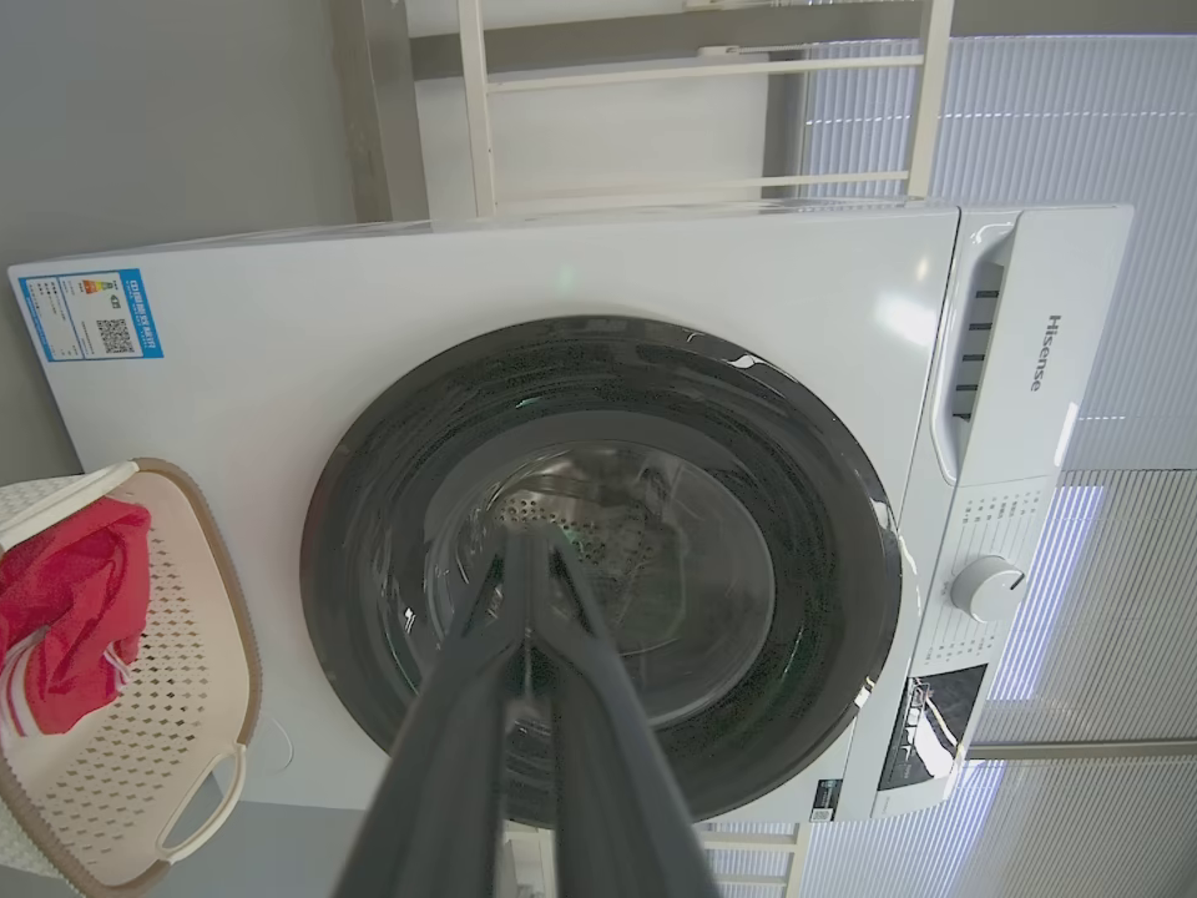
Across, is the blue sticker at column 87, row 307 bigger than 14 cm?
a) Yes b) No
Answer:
b) No
